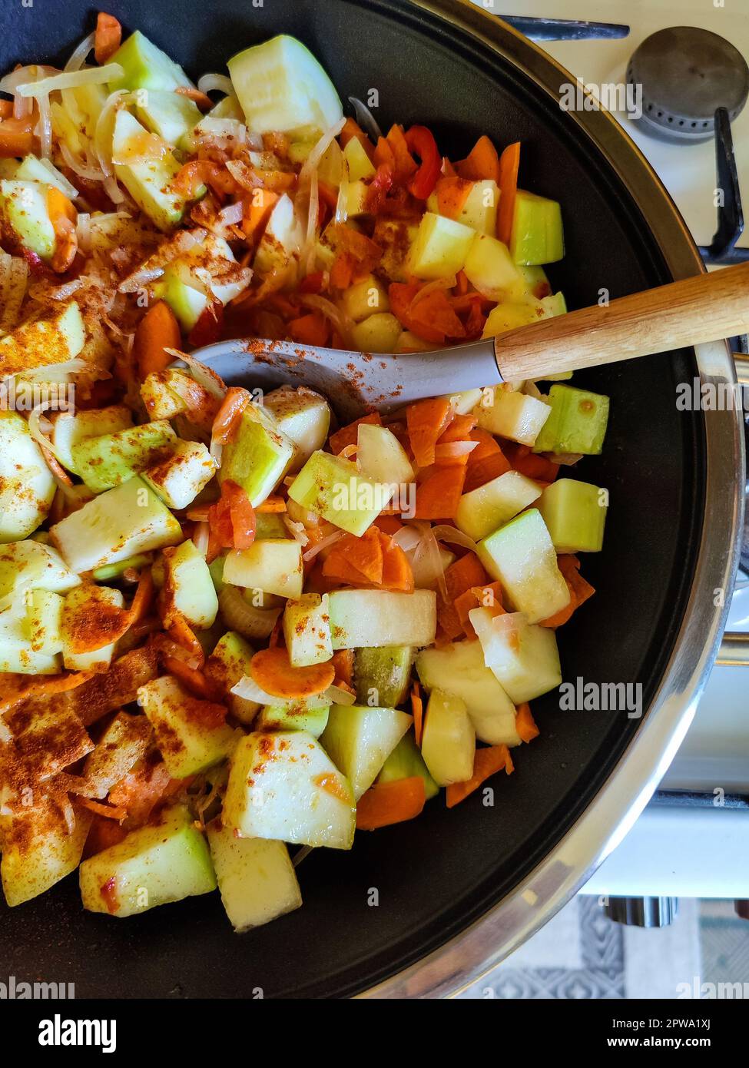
> If you measured the diced zucchini at column 149, row 867 with a tape, what would you get along its longest side?
1) 0.026 m
2) 0.037 m
3) 0.055 m
4) 0.079 m
2
> need width of the sliced onion at column 73, row 80
0.005 m
> Tell me the width of the diced zucchini at column 149, row 867 in the real world.
1) 0.011 m
2) 0.022 m
2
